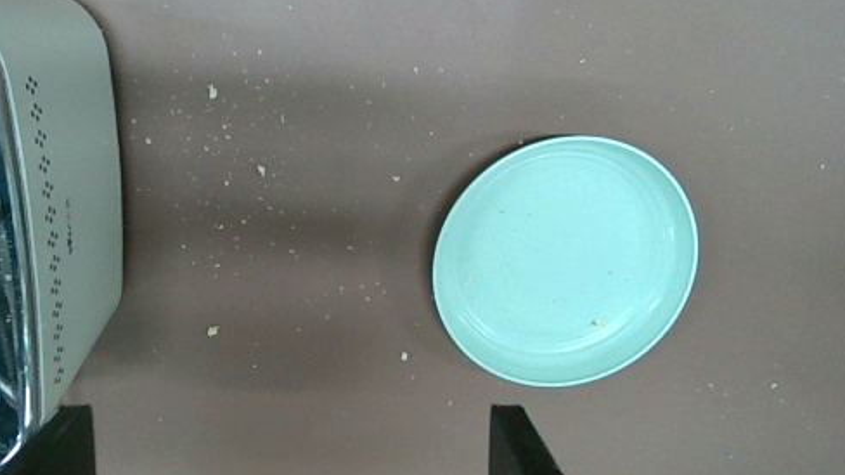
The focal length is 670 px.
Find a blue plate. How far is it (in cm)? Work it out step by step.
Location: (567, 248)
Edges: (433, 261), (696, 261)
Size in pixels = 696 - 433 = 263 px
True size ~ 20.1 cm
Distance = focal length * true size / size in pixels = 670 * 20.1 / 263 = 51.2 cm
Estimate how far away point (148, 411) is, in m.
0.535
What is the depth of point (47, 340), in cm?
33.7
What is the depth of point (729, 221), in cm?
51.7
